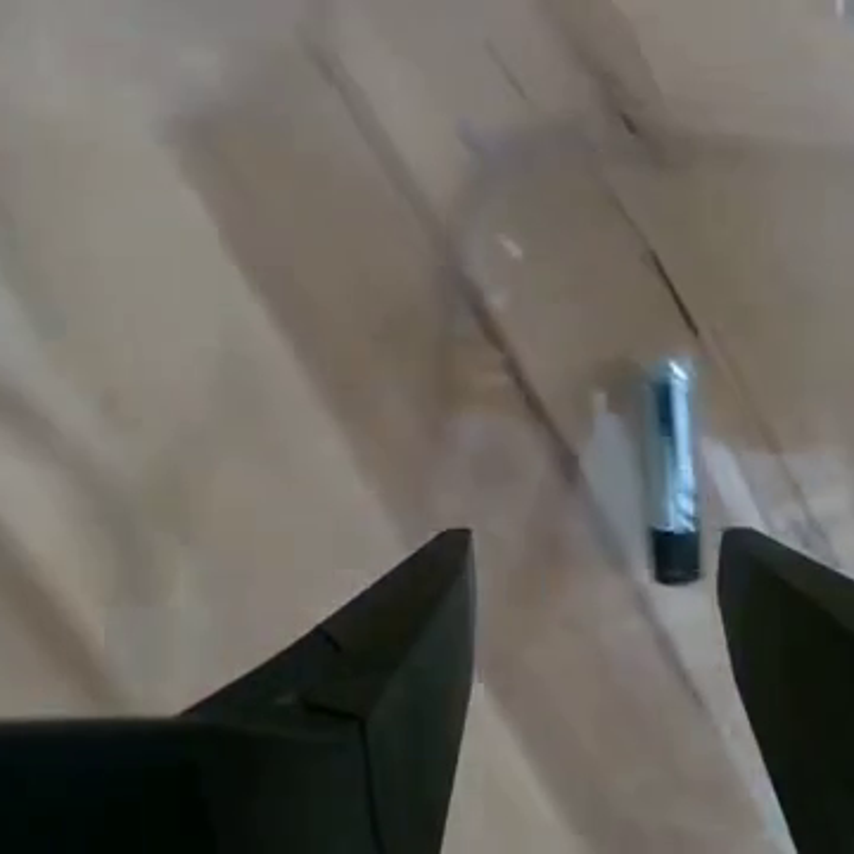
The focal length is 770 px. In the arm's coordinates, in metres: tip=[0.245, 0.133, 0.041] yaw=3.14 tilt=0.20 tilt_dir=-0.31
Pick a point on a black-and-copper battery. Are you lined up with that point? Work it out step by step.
Black-and-copper battery: at (672, 375)
Where the gripper would land: (636, 448)
Offset right in the picture ≈ 0.006 m
Offset up in the picture ≈ 0.015 m
Picture right, in the arm's axes = (cos(yaw), sin(yaw)) = (cos(3.14), sin(3.14)) = (-1.000, 0.002)
Picture up, in the arm's axes = (-sin(yaw), cos(yaw)) = (-0.002, -1.000)
Move = offset right · picture right + offset up · picture up = 0.006 · (-1.000, 0.002) + 0.015 · (-0.002, -1.000) = (-0.006, -0.015) m
Target = tip + move = (0.245, 0.133) + (-0.006, -0.015) = (0.239, 0.118) m
Length of the move = √((-0.006)² + (-0.015)²) = 0.016 m
Lined up (within 0.02 m)? 0.016 < 0.02, so yes
